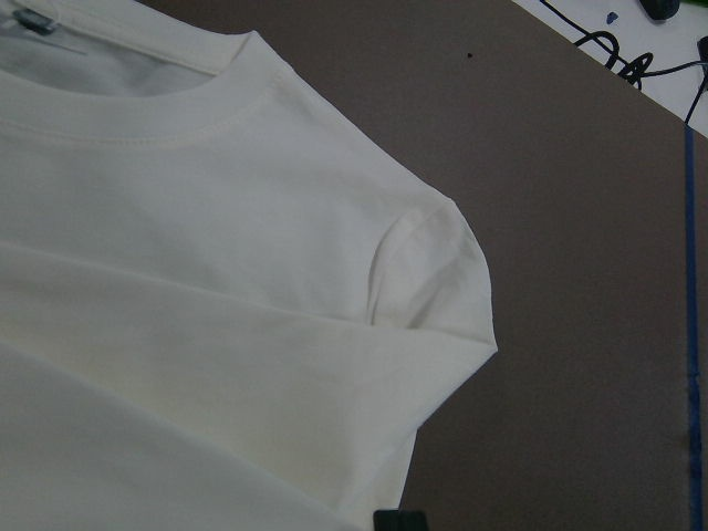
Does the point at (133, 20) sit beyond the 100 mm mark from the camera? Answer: Yes
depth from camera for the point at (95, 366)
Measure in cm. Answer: The point at (95, 366) sits about 19.0 cm away.
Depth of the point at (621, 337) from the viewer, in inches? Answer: About 12.5 in from the camera.
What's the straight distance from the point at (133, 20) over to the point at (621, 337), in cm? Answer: The distance is about 32.4 cm.
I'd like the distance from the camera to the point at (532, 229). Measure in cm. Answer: Maybe 31.5 cm.
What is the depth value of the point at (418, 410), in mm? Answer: Estimated at 213 mm.
